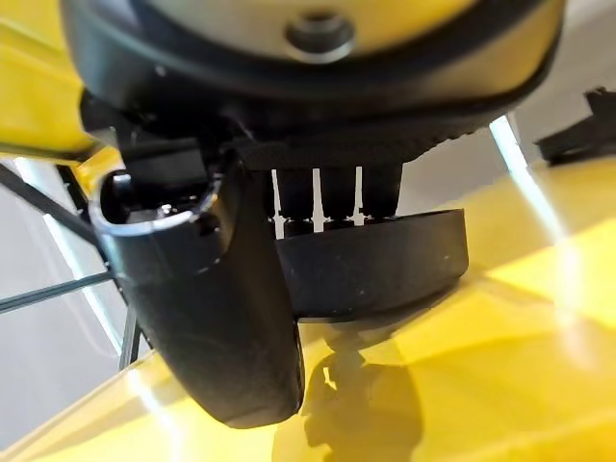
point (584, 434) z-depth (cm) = 6
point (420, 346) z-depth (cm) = 11
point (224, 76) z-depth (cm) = 4
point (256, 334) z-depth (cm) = 6
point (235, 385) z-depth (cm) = 7
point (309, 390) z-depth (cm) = 12
